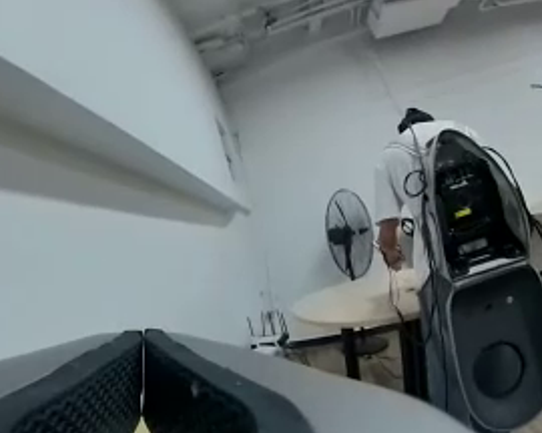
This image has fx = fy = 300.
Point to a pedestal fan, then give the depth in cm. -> [348, 229], 283 cm
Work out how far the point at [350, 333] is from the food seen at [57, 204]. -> No food in view, so I can't say.
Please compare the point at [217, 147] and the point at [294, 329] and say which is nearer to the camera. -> the point at [217, 147]
